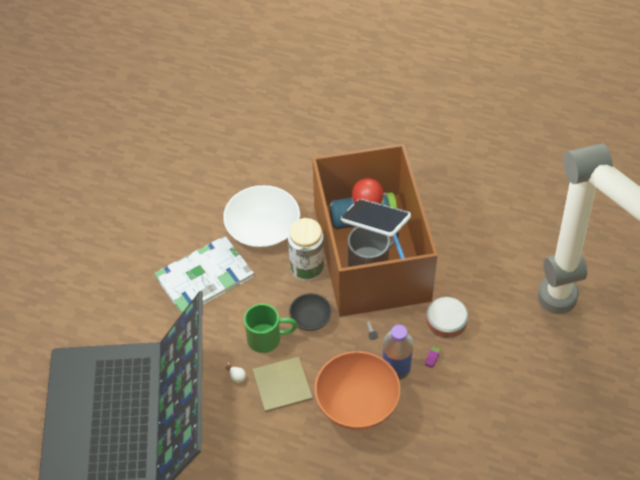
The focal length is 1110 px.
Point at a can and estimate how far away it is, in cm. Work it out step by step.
Position in the image: (447, 317)
Edges: (426, 318), (467, 318)
Size in the image = 467 - 426 = 41 px
Real size ≈ 8.4 cm
Distance = focal length * real size / size in the image = 1110 * 8.4 / 41 = 227.4 cm
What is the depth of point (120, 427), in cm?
217.7
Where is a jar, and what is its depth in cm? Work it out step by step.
Position in the image: (306, 249)
Edges: (289, 250), (322, 249)
Size in the image = sqrt((322 - 289)^2 + (250 - 249)^2) = 33 px
Real size ≈ 6.9 cm
Distance = focal length * real size / size in the image = 1110 * 6.9 / 33 = 232.1 cm
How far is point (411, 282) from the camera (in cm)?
227.7
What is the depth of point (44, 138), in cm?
264.4
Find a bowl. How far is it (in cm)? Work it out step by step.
Position in the image: (310, 311)
Edges: (289, 312), (331, 312)
Size in the image = 331 - 289 = 42 px
Real size ≈ 8.8 cm
Distance = focal length * real size / size in the image = 1110 * 8.8 / 42 = 232.6 cm
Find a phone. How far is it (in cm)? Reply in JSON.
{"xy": [375, 217], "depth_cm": 229.7}
